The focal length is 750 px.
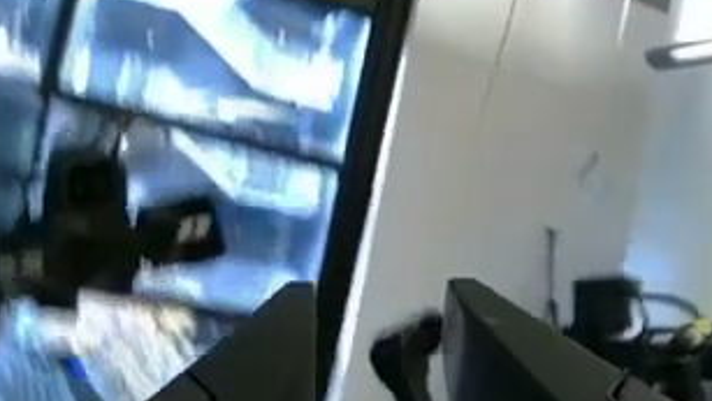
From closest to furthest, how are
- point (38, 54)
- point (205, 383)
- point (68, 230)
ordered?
point (205, 383) < point (68, 230) < point (38, 54)

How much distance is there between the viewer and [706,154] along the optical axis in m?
3.679

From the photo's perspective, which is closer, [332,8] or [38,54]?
[38,54]

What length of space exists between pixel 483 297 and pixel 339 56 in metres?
3.652

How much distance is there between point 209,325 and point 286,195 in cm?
71.4

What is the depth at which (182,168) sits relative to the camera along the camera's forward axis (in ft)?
11.274

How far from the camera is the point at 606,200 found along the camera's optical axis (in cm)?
399.4

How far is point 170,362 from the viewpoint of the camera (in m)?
3.367

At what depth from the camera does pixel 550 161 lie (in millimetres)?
3861

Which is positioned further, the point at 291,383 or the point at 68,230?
the point at 68,230

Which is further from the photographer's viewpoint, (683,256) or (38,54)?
(683,256)

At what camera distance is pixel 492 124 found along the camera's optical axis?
372.0 centimetres

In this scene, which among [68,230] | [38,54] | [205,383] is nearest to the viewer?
[205,383]

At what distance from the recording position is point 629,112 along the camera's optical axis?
399.9cm

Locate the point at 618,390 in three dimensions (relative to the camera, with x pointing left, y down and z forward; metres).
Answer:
(-0.025, 0.018, 0.074)

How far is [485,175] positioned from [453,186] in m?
0.186

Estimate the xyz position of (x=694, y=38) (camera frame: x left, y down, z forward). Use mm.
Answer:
(-1470, -708, 3329)

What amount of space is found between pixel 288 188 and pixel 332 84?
55.5 centimetres

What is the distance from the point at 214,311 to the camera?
3.478 metres

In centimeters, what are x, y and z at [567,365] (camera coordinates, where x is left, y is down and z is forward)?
(-2.2, 1.7, 7.9)

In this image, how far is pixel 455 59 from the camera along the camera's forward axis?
3.626 m

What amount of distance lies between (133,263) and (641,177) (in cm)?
371.3

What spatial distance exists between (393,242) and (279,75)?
3.151ft
